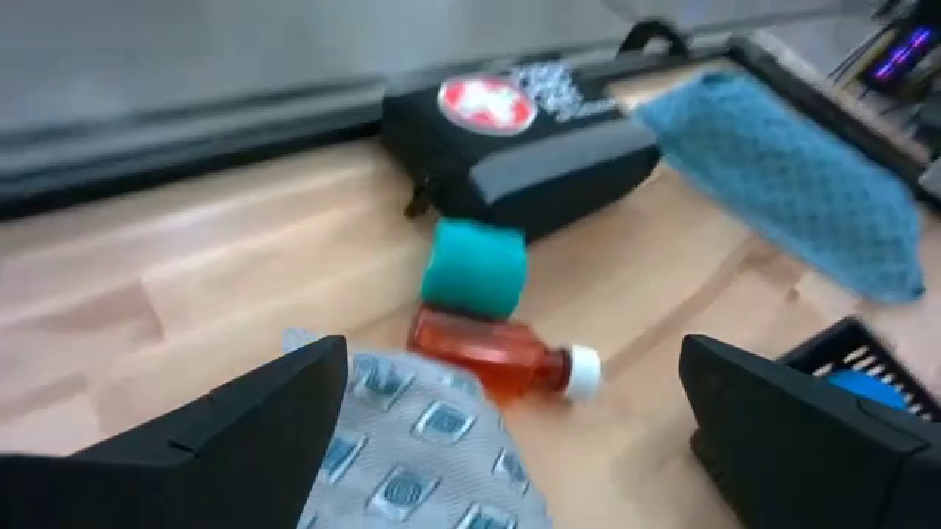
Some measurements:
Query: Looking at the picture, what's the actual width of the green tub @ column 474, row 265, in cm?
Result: 5.3 centimeters.
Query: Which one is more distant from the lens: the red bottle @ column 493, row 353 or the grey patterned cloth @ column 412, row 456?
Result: The red bottle.
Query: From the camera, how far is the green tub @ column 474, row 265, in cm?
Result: 25.7 centimeters.
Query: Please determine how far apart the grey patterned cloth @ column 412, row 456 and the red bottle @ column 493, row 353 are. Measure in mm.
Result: 87 millimeters.
